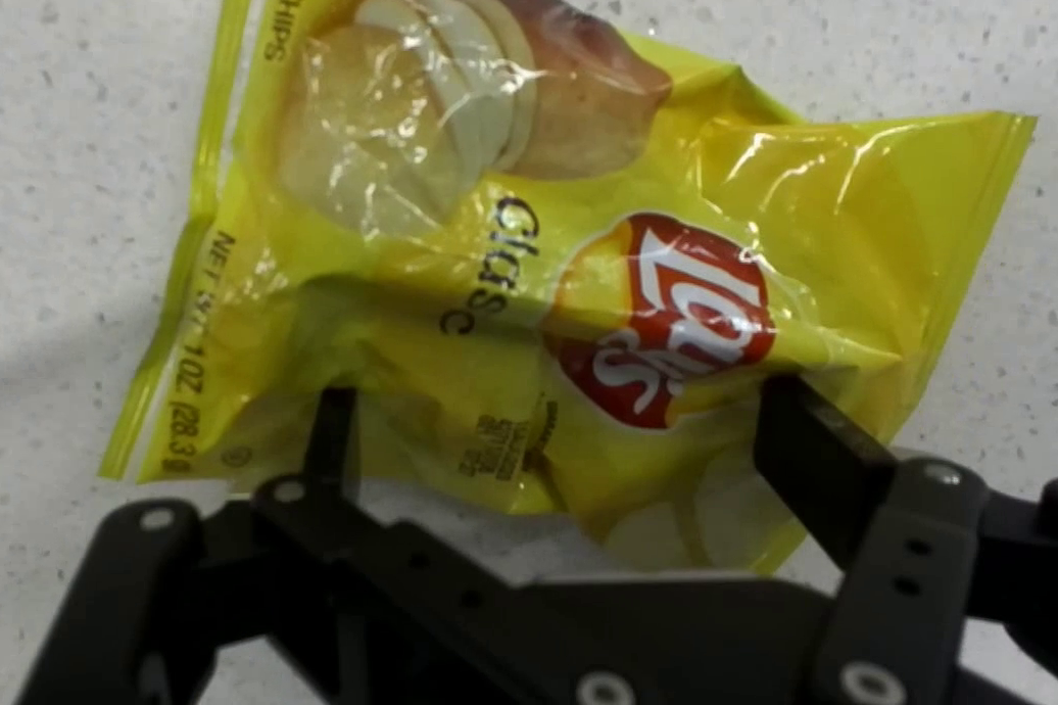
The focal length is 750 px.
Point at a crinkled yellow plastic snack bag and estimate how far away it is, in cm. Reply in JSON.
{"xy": [532, 236], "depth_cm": 13.3}
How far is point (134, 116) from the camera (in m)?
0.157
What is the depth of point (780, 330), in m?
0.138
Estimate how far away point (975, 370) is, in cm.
18.4
